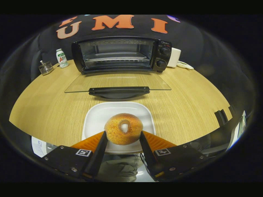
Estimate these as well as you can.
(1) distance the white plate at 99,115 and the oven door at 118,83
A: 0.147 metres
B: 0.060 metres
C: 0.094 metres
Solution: A
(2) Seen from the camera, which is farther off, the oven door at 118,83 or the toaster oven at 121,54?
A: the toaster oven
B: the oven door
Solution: A
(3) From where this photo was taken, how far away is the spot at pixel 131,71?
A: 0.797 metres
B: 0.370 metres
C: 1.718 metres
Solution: B
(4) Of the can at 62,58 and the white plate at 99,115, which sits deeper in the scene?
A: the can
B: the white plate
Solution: A
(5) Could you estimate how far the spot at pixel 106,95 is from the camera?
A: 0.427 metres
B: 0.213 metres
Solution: B
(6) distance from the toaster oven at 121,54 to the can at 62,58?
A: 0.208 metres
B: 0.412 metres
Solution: B
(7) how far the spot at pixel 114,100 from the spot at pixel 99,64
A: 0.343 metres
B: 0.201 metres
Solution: B
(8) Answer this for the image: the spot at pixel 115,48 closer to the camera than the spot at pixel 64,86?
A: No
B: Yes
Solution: A
